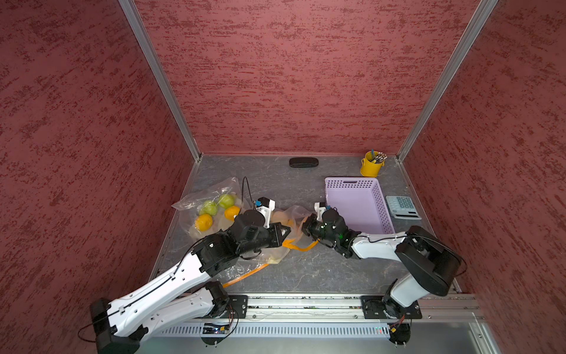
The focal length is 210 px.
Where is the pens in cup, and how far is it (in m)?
(377, 157), 0.997 m
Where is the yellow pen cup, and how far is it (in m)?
(370, 165), 1.075 m
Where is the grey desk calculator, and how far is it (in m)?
(401, 207), 1.000 m
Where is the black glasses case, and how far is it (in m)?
(297, 161), 1.185 m
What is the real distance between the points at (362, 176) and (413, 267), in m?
0.716
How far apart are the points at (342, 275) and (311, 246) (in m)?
0.176
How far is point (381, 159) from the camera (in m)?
0.993
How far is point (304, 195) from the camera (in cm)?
106.0
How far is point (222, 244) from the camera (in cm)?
50.6
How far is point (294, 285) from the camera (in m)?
0.804
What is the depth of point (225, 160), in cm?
120.5
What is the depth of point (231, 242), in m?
0.523
